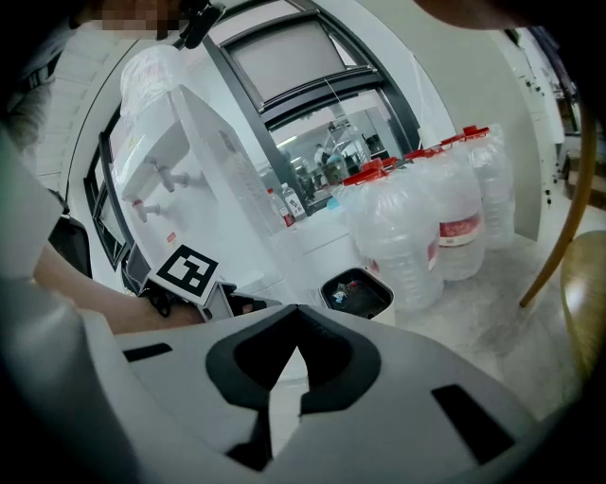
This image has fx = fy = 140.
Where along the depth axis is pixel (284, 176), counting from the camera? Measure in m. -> 0.769 m
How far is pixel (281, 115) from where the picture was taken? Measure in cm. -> 69.3 cm
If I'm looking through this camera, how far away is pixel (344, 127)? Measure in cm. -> 93.0 cm
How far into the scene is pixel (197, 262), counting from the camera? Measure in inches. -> 5.6 in
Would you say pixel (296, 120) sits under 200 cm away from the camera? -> yep
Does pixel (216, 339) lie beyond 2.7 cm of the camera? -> yep
